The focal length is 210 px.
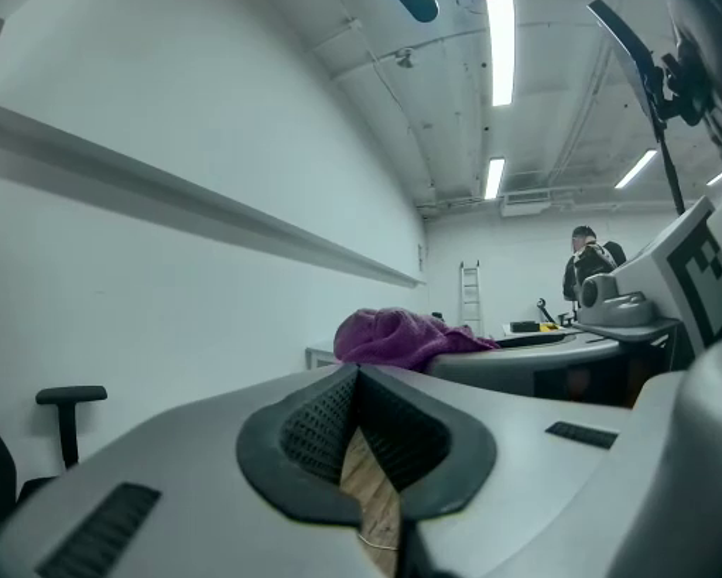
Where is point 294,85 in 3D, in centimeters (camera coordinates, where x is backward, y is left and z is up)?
(-104.9, 46.5, 140.2)

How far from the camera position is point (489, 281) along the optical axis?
412.5 centimetres

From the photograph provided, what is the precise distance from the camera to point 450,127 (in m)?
2.243

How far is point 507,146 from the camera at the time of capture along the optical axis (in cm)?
248.6

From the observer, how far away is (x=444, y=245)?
4.553 metres

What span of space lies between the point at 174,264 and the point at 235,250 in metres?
0.319

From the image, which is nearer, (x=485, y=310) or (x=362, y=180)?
(x=362, y=180)

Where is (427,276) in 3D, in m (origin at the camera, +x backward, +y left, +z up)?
(-4.692, -1.497, 0.270)

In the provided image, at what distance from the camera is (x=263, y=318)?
1.168 meters

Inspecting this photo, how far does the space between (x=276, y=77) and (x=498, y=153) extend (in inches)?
134.15

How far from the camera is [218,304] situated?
0.922 m

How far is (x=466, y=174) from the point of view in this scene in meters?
3.273

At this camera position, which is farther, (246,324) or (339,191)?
(339,191)

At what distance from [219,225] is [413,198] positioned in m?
3.721

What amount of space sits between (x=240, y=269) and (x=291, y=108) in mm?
1092

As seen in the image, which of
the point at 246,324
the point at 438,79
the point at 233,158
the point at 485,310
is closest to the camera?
the point at 233,158

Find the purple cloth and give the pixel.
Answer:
[393, 335]

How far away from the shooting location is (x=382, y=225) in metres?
2.358
